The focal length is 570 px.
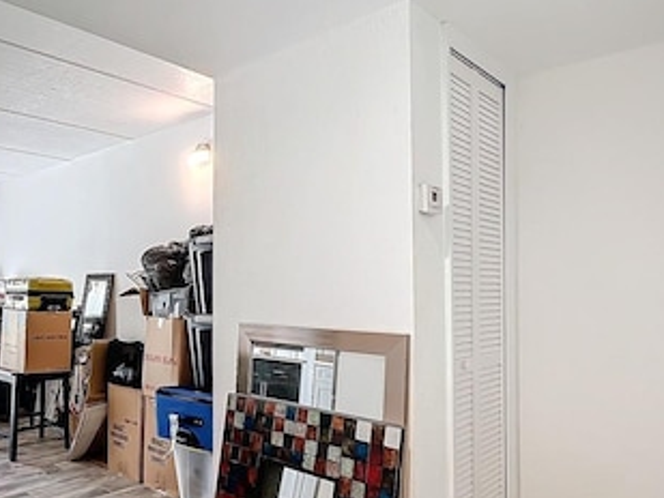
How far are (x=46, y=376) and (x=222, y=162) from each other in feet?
8.09

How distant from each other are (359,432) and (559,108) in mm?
1725

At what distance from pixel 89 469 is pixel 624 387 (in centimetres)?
309

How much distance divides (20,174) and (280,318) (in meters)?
4.55

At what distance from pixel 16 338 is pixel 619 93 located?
389 centimetres

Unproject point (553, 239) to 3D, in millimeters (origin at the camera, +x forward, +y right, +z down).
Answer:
(2789, 927, -24)

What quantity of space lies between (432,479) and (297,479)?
0.48 metres

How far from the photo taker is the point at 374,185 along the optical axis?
2.10 m

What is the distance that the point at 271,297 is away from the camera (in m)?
2.34

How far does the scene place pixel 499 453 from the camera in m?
2.64

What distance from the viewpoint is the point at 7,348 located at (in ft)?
12.8

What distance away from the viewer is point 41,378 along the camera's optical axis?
3.82m

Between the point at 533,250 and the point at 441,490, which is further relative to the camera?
the point at 533,250

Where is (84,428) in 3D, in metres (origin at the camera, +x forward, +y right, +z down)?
(3.64, -1.75, 1.27)

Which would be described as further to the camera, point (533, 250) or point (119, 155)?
point (119, 155)

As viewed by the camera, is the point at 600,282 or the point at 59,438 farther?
the point at 59,438

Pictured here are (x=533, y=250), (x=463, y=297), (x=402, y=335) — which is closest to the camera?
(x=402, y=335)

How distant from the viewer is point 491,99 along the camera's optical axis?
2.69 meters

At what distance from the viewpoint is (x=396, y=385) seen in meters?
1.98

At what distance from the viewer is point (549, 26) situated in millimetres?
2416

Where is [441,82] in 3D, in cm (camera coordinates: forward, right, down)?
(226, 36, -60)

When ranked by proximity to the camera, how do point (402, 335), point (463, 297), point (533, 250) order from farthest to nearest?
1. point (533, 250)
2. point (463, 297)
3. point (402, 335)

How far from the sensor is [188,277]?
3.37m
